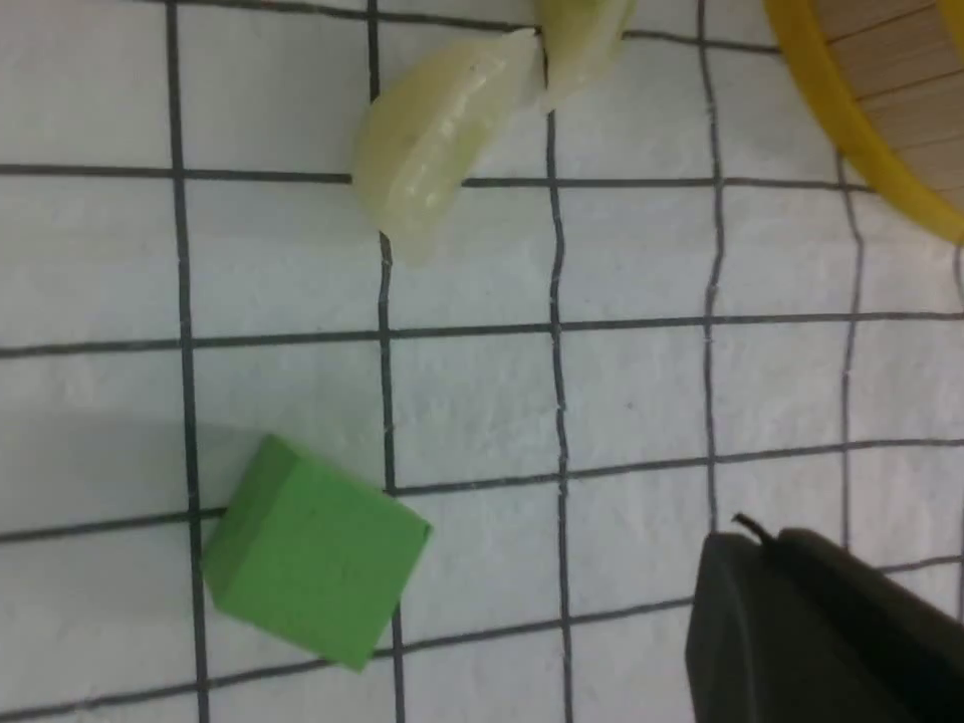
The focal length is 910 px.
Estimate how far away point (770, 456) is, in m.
0.272
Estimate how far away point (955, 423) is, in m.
0.295
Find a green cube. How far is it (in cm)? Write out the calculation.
Pixel: (313, 548)
Edges: (273, 633), (351, 476)
Apparent span = √((351 − 273)² + (633 − 476)²) = 175 px
Real span ≈ 3.6 cm
Depth = focal length × real span / apparent span = 910 × 3.6 / 175 = 18.7 cm
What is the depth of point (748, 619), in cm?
9.5
